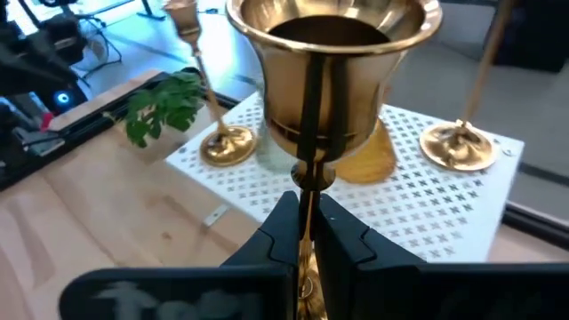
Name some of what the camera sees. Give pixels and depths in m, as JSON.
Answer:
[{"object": "cup", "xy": [333, 61], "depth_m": 0.064}]

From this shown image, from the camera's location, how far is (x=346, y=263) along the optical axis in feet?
0.219

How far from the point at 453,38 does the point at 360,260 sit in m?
3.023

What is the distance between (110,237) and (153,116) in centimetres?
20.5

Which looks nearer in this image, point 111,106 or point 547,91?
point 111,106

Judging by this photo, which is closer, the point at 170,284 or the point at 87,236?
the point at 170,284

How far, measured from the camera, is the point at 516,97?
185.3 centimetres

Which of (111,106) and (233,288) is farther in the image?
(111,106)

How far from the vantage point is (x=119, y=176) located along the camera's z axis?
53.3 cm

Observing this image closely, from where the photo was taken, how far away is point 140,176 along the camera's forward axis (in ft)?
1.724

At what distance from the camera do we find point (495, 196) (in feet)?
0.794

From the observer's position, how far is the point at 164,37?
3482mm

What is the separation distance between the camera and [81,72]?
9.519 ft

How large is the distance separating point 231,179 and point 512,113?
208.0 cm

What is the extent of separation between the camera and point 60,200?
1.670 feet

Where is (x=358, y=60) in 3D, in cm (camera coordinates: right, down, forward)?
(1.7, -2.2, 6.4)

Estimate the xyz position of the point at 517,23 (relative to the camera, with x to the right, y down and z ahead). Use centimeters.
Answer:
(155.8, -89.0, 189.3)

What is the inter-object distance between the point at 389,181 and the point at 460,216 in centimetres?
6.3
